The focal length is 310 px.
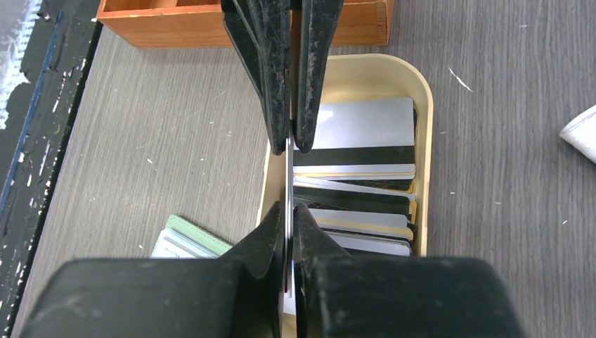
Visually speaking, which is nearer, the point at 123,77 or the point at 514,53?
the point at 514,53

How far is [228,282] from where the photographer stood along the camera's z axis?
0.034m

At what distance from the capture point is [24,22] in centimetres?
38.8

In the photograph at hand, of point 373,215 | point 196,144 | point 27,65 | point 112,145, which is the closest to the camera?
point 373,215

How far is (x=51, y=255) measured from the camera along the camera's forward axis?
299mm

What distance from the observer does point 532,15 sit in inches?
8.38

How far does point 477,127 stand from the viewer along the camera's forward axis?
0.684 feet

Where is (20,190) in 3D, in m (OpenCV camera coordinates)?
(-0.301, 0.019, 0.331)

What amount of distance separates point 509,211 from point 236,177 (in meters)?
0.198

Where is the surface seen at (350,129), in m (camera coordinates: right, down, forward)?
(0.040, -0.031, 0.220)

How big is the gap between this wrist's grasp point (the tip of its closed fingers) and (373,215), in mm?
72

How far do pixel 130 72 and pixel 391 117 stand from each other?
27.3 centimetres

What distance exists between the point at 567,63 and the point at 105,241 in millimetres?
393

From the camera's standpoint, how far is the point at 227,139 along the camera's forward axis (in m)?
0.266

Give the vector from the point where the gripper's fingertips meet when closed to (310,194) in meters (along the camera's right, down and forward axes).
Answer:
(0.014, -0.003, 0.065)

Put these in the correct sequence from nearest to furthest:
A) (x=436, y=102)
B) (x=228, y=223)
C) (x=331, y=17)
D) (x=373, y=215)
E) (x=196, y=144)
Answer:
(x=331, y=17) < (x=373, y=215) < (x=436, y=102) < (x=228, y=223) < (x=196, y=144)

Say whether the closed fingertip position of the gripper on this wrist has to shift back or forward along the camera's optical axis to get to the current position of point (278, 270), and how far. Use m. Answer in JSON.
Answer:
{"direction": "back", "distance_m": 0.074}

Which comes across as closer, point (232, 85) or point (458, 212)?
point (458, 212)

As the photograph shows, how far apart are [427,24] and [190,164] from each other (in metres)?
0.227

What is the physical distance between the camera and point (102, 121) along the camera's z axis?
0.317 meters

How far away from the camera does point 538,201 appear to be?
0.621 feet

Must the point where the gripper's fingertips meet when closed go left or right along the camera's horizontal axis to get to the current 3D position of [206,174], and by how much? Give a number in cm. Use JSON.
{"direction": "left", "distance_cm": 7.4}

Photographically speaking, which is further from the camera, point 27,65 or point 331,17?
point 27,65

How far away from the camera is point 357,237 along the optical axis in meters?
0.187

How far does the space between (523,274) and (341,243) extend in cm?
11.3

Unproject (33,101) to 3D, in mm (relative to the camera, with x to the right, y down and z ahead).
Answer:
(-306, -83, 353)

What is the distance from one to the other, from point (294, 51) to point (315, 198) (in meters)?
0.116
